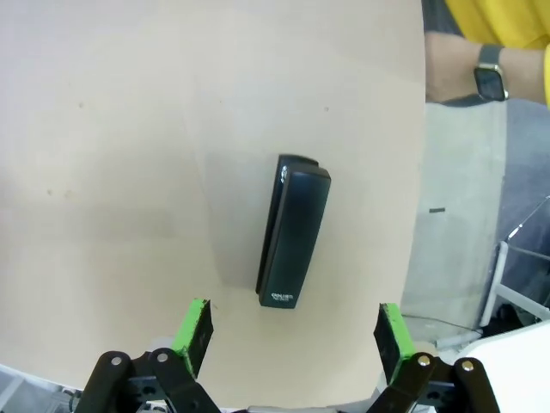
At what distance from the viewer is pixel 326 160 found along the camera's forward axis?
255 millimetres

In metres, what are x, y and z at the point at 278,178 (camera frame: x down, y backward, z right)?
(-0.027, -0.247, 0.002)

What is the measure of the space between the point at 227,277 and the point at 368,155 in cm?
16.1

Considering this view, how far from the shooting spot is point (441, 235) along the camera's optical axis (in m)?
1.205

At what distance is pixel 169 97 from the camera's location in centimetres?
23.0

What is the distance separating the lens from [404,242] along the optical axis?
278mm

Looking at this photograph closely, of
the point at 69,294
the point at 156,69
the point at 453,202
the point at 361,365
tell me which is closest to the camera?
the point at 156,69

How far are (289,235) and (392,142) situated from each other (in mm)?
132

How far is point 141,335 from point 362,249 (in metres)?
0.222

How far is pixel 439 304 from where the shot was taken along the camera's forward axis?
1267 millimetres

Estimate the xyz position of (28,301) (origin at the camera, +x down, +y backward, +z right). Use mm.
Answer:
(93, -242, -258)

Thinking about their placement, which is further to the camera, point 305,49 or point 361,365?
point 361,365

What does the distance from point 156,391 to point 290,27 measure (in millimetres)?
266

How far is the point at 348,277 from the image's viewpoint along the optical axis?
0.276m

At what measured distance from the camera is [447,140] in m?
1.137

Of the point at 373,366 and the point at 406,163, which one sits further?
the point at 373,366

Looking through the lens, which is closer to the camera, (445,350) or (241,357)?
(241,357)

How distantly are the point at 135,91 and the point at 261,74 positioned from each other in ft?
0.346

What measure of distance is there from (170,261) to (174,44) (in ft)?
0.599

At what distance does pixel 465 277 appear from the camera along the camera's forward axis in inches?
49.70

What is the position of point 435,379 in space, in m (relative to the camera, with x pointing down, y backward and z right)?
(0.055, -0.083, 0.053)

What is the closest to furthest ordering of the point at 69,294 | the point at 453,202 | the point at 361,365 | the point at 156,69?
the point at 156,69 → the point at 69,294 → the point at 361,365 → the point at 453,202

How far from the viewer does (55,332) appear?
0.251m
